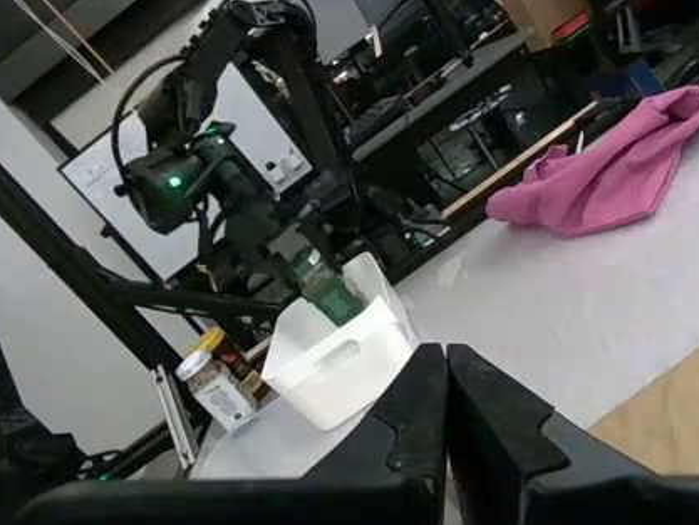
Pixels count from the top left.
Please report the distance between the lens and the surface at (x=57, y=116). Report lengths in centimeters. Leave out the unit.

305.1

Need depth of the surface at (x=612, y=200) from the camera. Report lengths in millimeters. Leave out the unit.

500

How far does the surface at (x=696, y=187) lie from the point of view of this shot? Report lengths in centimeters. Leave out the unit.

44.9

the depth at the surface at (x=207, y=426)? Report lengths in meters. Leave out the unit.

0.789

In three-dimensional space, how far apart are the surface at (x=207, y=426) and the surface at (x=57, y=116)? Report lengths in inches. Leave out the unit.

111.2

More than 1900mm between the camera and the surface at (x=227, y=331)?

No

